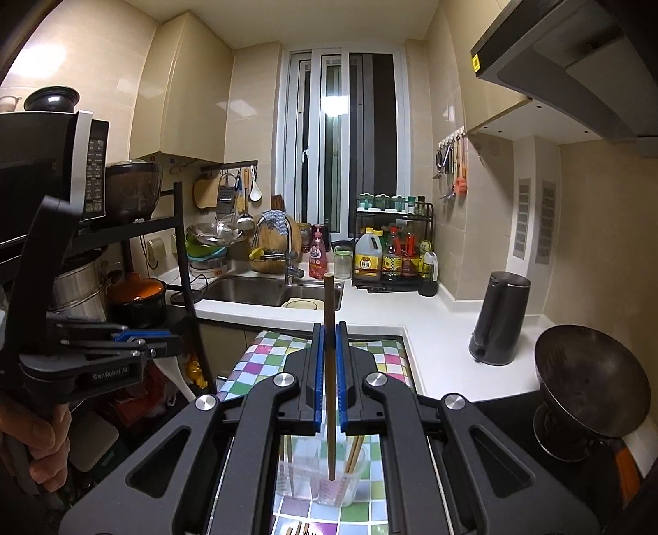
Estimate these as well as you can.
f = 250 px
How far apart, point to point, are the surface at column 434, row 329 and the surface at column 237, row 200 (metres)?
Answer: ~1.230 metres
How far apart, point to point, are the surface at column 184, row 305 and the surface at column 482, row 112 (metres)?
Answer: ~1.324 metres
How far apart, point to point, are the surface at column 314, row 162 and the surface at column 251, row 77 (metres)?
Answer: ~0.717 metres
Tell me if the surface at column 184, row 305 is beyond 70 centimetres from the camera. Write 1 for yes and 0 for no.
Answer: 1
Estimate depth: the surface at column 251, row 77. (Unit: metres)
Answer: ~1.177 metres
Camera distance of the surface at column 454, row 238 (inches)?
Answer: ~37.4 inches
